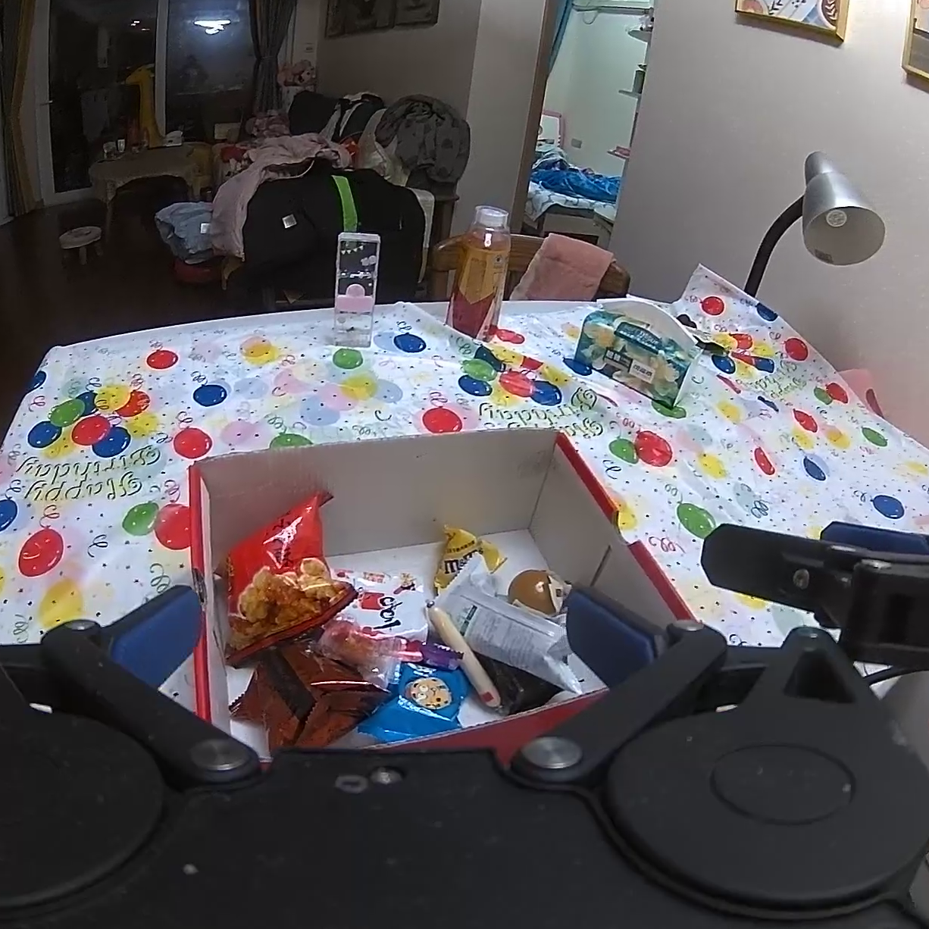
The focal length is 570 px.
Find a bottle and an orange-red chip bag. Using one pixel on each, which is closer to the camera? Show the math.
Bottle: pixel (477, 291), depth ≈ 70.7 cm
Orange-red chip bag: pixel (283, 588), depth ≈ 33.4 cm
Depths: 33.4 < 70.7
Closer to the camera: orange-red chip bag
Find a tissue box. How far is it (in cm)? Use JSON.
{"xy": [636, 352], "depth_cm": 67.6}
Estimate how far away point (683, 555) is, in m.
0.476
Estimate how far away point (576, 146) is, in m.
4.496
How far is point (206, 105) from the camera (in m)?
3.950
